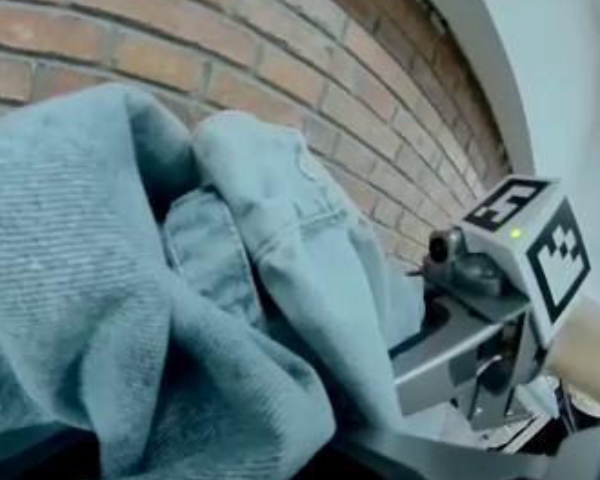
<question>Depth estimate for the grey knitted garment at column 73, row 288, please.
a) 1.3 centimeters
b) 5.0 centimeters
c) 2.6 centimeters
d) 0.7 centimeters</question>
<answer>b) 5.0 centimeters</answer>
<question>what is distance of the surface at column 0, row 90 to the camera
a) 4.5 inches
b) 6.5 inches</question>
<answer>b) 6.5 inches</answer>
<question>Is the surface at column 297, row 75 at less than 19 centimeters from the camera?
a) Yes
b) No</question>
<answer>b) No</answer>
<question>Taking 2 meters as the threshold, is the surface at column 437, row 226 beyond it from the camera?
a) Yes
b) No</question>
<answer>b) No</answer>
